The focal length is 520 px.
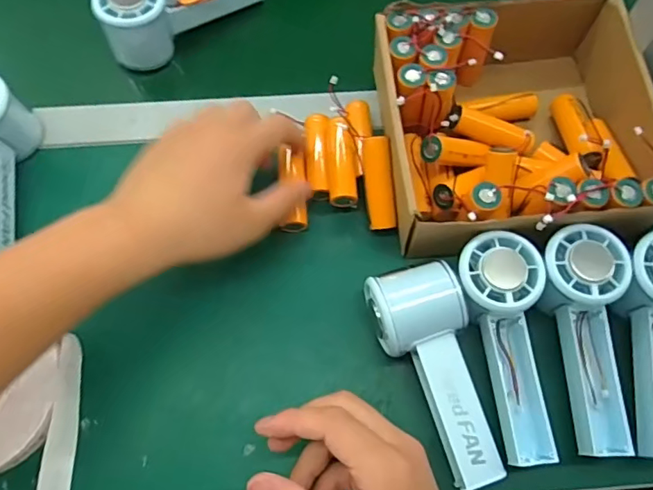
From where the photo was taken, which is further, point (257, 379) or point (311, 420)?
point (257, 379)

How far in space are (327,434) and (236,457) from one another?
0.100m

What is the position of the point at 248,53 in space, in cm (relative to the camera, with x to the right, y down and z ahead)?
(-17.8, -43.8, 119.5)

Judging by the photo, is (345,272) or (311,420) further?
(345,272)

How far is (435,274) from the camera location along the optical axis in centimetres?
35.4

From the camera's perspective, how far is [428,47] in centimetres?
39.4

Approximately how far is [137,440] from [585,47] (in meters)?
0.480

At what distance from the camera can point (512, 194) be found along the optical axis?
0.378 meters

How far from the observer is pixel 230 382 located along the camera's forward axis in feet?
1.270

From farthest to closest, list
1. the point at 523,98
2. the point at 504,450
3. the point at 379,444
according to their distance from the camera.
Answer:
1. the point at 523,98
2. the point at 504,450
3. the point at 379,444

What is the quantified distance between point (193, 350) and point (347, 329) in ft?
0.387

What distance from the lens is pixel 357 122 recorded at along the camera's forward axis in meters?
0.436

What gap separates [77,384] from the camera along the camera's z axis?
14.89 inches

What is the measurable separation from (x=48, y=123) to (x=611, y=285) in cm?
46.7

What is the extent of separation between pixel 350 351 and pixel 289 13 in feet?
3.171

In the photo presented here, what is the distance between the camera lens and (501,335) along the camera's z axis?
35.7cm

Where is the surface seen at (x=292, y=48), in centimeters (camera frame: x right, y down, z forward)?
(-7.7, -44.7, 118.7)

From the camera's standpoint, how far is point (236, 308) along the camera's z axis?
0.413 metres

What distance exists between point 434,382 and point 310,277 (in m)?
0.129

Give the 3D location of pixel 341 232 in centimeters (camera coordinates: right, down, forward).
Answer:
(1.2, -1.0, 42.7)

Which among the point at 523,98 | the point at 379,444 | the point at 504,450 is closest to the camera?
the point at 379,444

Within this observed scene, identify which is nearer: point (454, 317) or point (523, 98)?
point (454, 317)

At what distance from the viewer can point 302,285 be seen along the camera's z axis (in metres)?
0.415
